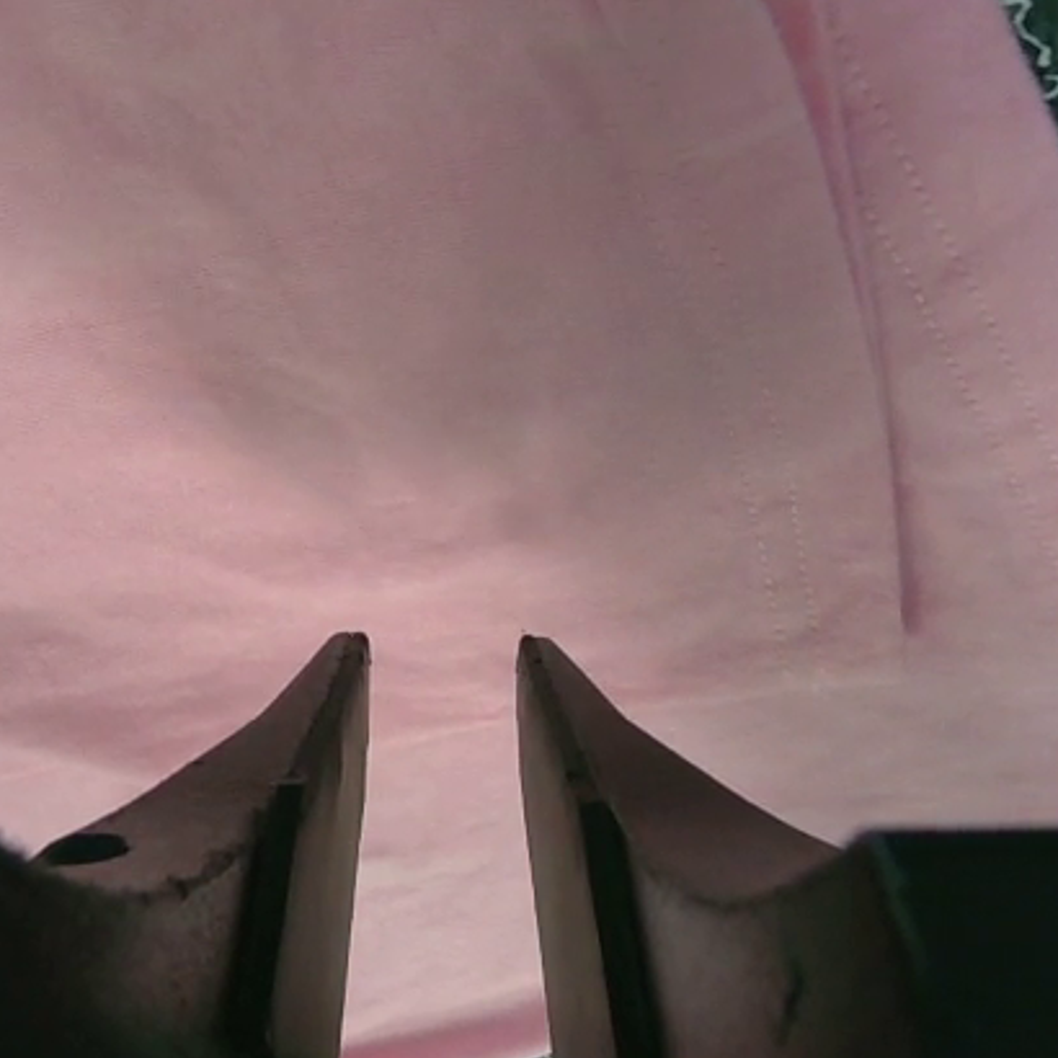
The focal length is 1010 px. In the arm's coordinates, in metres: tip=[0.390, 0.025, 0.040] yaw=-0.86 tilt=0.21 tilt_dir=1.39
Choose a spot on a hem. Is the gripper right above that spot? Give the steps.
Hem: at (447, 1056)
Where the gripper would land: (463, 532)
Offset right in the image: about -0.006 m
Offset up in the image: about -0.229 m
Image right, in the arm's axes = (cos(yaw), sin(yaw)) = (cos(-0.86), sin(-0.86)) = (0.652, -0.758)
Image up, in the arm's axes = (-sin(yaw), cos(yaw)) = (0.758, 0.652)
Move = offset right * image right + offset up * image up = -0.006 * (0.652, -0.758) + (-0.229) * (0.758, 0.652) = (-0.177, -0.145) m
Goal = tip + move = (0.390, 0.025) + (-0.177, -0.145) = (0.213, -0.120) m
Distance to move = sqrt((-0.177)^2 + (-0.145)^2) = 0.229 m
Lined up (within 0.02 m)? 0.229 >= 0.02, so no
